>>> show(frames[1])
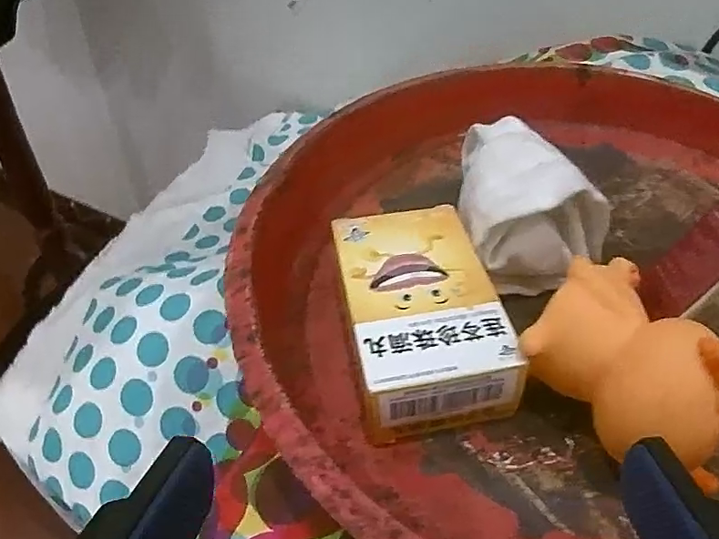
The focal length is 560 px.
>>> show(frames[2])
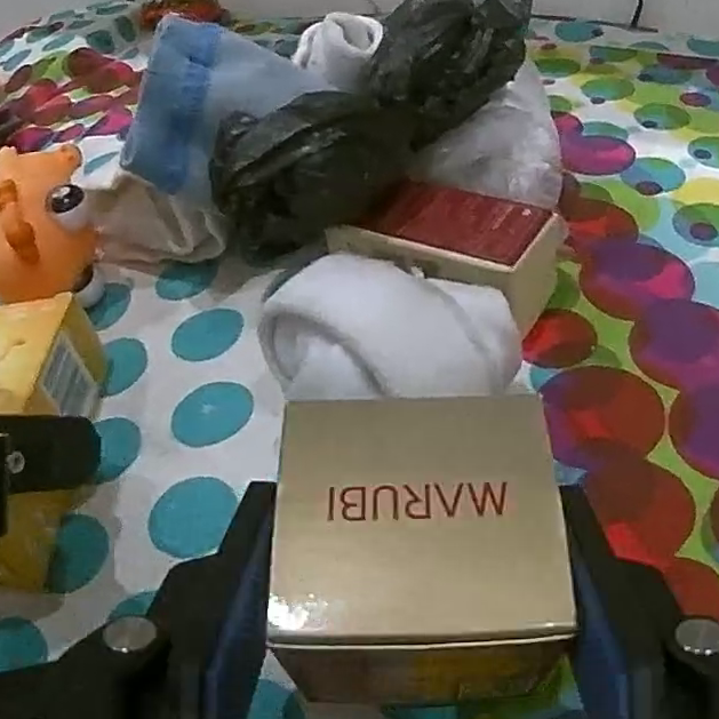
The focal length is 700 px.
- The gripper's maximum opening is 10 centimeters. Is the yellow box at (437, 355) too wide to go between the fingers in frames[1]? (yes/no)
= no
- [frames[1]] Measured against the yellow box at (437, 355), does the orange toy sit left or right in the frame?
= right
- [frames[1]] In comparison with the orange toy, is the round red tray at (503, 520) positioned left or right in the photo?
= left
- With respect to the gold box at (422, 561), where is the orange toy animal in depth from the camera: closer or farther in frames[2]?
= farther
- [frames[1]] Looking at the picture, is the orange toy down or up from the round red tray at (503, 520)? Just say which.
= up
